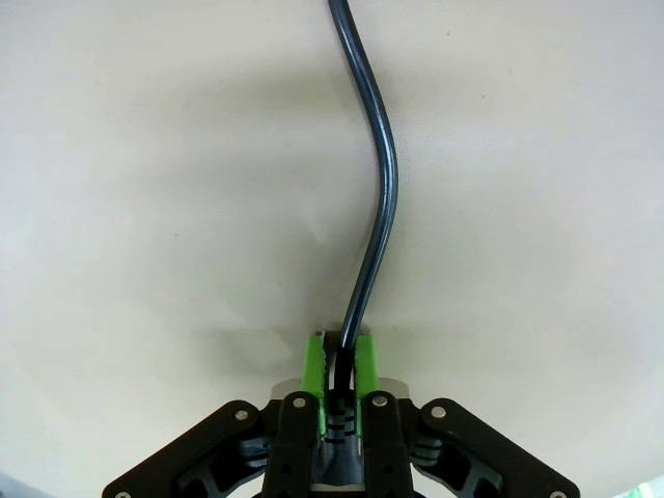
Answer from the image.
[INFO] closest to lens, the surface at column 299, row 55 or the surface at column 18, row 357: The surface at column 299, row 55
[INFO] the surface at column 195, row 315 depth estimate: 15.6 cm
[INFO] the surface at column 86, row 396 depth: 18.1 cm
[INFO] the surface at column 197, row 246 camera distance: 14.5 cm
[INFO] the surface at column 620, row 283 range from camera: 14.5 cm
